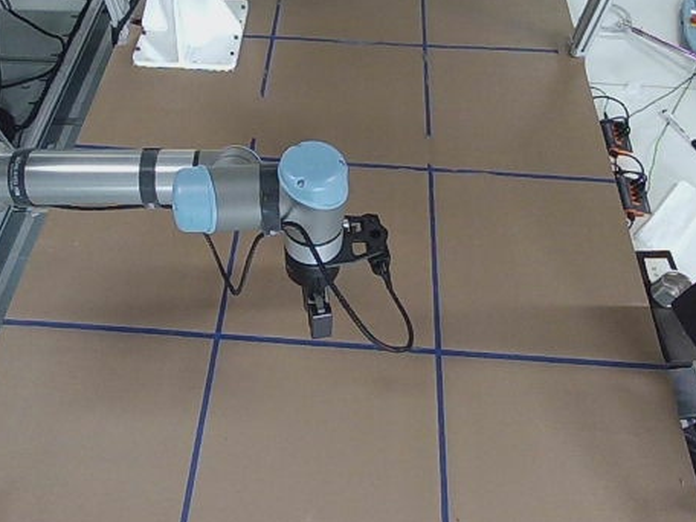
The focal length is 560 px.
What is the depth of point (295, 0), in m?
1.57
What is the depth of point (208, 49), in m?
1.44
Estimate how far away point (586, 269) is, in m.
1.10
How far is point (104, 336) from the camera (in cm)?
102.3
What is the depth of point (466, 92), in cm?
137.3
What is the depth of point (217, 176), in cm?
61.9
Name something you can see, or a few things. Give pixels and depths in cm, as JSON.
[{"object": "long metal grabber stick", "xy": [628, 25], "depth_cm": 167.0}]
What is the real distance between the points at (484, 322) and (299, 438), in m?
0.39
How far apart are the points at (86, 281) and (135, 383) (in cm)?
23.2
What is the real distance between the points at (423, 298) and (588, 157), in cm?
52.3
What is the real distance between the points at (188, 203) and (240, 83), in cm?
82.6
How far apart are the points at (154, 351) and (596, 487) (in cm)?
76.0
